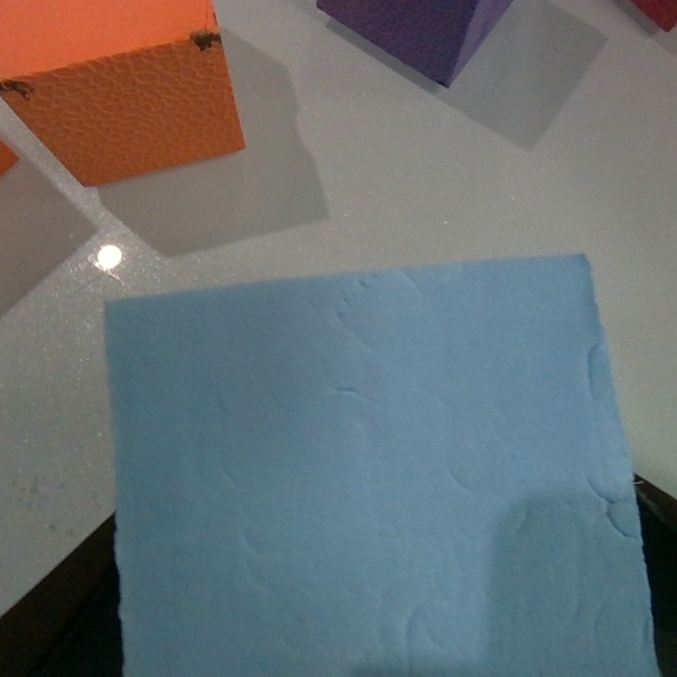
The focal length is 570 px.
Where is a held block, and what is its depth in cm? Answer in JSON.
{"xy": [375, 480], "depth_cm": 6.5}
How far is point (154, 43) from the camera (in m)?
0.14
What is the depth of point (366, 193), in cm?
20.5
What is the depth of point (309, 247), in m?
0.20
